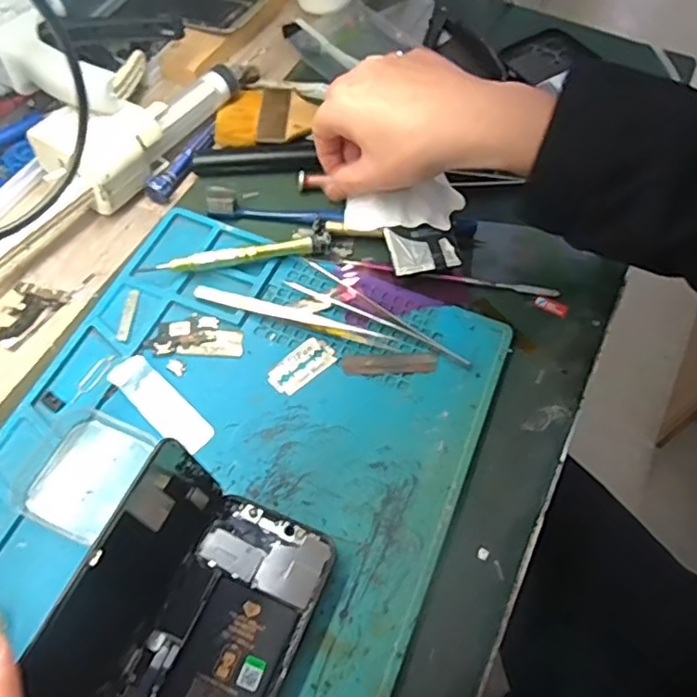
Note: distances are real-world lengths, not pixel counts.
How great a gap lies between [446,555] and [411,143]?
0.227 meters

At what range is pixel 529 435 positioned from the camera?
0.349 m

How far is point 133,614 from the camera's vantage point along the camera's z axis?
11.39 inches

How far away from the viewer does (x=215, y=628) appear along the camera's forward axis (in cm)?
29.3

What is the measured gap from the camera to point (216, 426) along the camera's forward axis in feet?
1.150

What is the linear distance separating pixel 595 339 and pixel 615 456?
2.900 ft

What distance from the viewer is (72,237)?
1.395ft

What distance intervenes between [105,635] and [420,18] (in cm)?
53.2

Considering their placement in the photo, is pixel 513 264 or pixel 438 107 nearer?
pixel 438 107

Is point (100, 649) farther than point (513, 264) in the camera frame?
No

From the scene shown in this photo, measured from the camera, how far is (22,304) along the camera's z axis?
0.391 m

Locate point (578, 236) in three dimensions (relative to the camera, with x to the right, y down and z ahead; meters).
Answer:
(0.133, -0.065, 0.358)

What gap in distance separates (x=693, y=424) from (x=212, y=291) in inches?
42.46

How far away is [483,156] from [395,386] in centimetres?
13.9

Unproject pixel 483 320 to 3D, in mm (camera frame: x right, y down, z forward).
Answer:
(85, -18, 390)

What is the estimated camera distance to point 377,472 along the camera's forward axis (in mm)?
339

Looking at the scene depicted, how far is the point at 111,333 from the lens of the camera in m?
0.377

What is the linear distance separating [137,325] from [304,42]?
0.301 metres

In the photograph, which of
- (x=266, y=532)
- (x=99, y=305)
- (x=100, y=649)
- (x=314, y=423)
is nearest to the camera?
(x=100, y=649)

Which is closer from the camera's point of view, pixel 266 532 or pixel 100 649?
pixel 100 649

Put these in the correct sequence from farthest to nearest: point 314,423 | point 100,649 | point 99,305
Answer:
point 99,305, point 314,423, point 100,649

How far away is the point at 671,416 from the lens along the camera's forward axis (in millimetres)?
1161

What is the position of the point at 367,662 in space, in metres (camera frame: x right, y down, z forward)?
(0.009, 0.148, 0.291)
